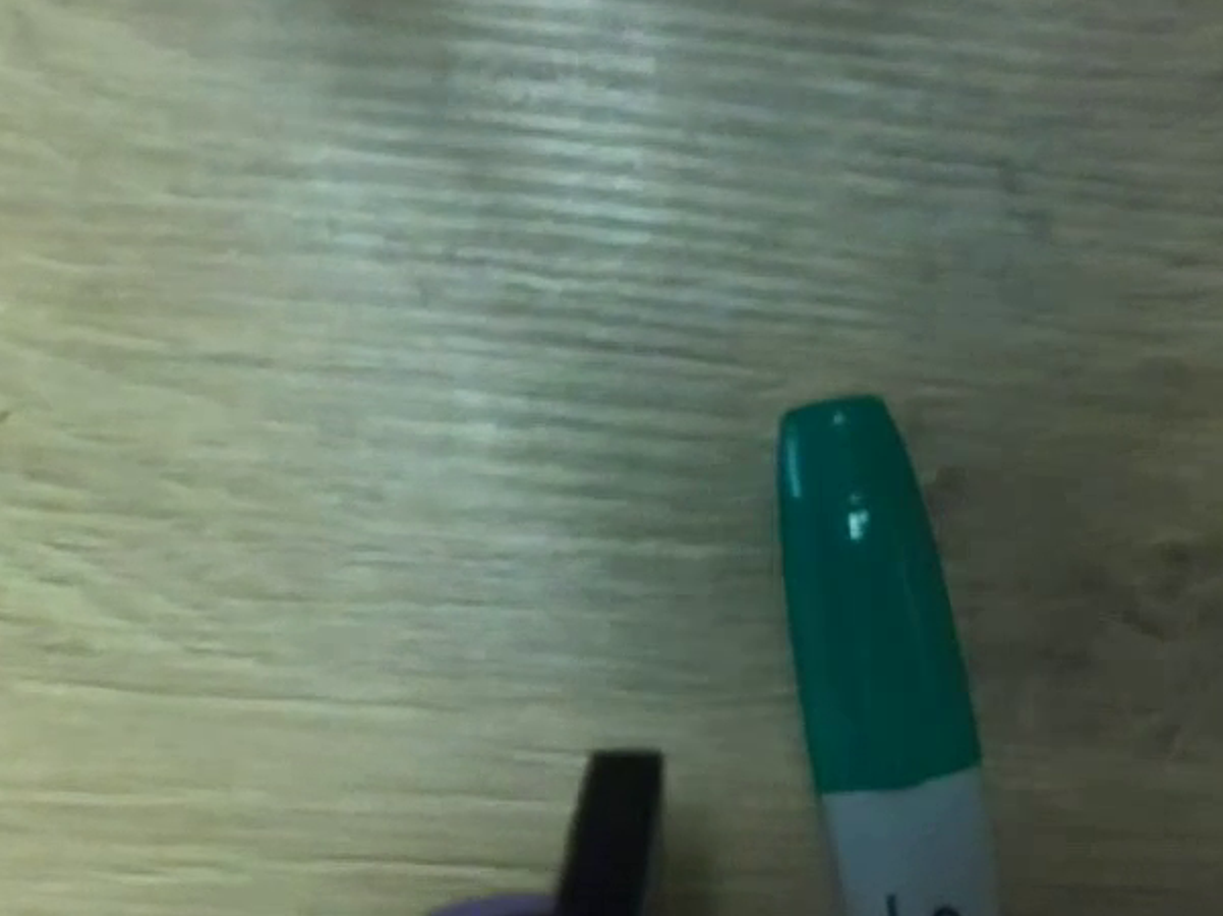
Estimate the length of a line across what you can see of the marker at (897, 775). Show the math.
Real size ≈ 2.2 cm
Opposite edges: (819, 791), (979, 759)
Apparent size = √((979 - 819)² + (791 - 759)²) = 163 px
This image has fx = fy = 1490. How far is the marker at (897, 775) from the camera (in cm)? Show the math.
Distance = focal length × real size / apparent size = 1490 × 2.2 / 163 = 20.1 cm
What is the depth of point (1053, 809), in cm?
21.0
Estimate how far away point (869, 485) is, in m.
0.19
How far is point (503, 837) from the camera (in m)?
0.21
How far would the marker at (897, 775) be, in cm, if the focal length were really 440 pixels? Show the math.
Distance = focal length × real size / apparent size = 440 × 2.2 / 163 = 5.9 cm
